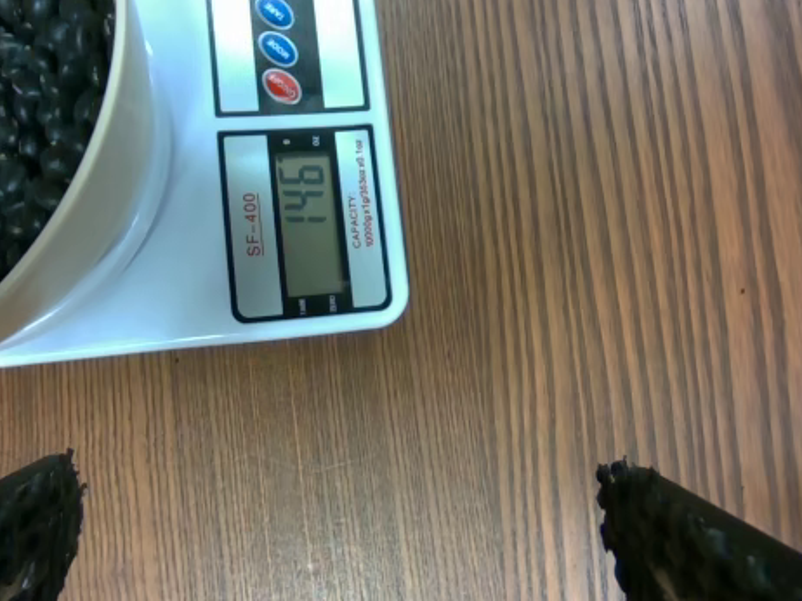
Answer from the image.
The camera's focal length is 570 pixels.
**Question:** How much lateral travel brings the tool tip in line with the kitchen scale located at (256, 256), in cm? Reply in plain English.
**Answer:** Relative to the jaws, the side-to-side position of the kitchen scale located at (256, 256) is 3.4 cm to the left.

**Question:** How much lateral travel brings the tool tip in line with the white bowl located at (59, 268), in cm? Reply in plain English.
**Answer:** Relative to the jaws, the side-to-side position of the white bowl located at (59, 268) is 6.6 cm to the left.

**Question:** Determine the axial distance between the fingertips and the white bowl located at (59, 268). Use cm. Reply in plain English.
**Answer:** Depth-wise, along the approach, the white bowl located at (59, 268) lies in front of the fingers by 4.5 cm.

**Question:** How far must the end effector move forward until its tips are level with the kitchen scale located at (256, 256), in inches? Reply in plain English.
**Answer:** The remaining forward travel before the fingers are even with the kitchen scale located at (256, 256) is 4.4 in.

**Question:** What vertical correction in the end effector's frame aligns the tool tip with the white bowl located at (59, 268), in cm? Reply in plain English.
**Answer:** For the arm to point straight at the white bowl located at (59, 268), its up/down shift in the end effector's frame is 2.1 cm up.

